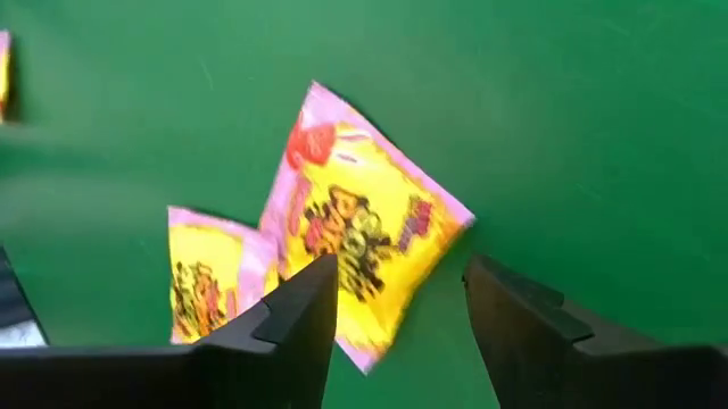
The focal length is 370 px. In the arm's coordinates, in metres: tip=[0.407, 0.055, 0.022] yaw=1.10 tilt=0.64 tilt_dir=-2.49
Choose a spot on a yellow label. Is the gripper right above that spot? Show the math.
Yellow label: at (206, 250)
Spot straight below the gripper: (424, 259)
Gap right in the image ≈ -0.113 m
Gap up in the image ≈ -0.010 m (measured parallel to the ground, though from here the point appears above the landing spot)
Image right, in the arm's axes = (cos(yaw), sin(yaw)) = (cos(1.10), sin(1.10)) = (0.454, 0.891)
Image up, in the arm's axes = (-sin(yaw), cos(yaw)) = (-0.891, 0.454)
Move = gap right × image right + gap up × image up = -0.113 × (0.454, 0.891) + (-0.010) × (-0.891, 0.454) = (-0.042, -0.105) m
Target = tip + move = (0.407, 0.055) + (-0.042, -0.105) = (0.365, -0.050) m
Distance to move = √((-0.042)² + (-0.105)²) = 0.113 m
Lined up (within 0.02 m)? 0.113 ≥ 0.02, so no
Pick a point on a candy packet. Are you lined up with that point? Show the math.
Candy packet: at (357, 206)
Spot straight below the gripper: (424, 259)
Gap right in the image ≈ -0.025 m
Gap up in the image ≈ 0.016 m
Image right, in the arm's axes = (cos(yaw), sin(yaw)) = (cos(1.10), sin(1.10)) = (0.454, 0.891)
Image up, in the arm's axes = (-sin(yaw), cos(yaw)) = (-0.891, 0.454)
Move = gap right × image right + gap up × image up = -0.025 × (0.454, 0.891) + 0.016 × (-0.891, 0.454) = (-0.026, -0.015) m
Target = tip + move = (0.407, 0.055) + (-0.026, -0.015) = (0.381, 0.040) m
Distance to move = √((-0.026)² + (-0.015)²) = 0.030 m
Lined up (within 0.02 m)? 0.030 ≥ 0.02, so no
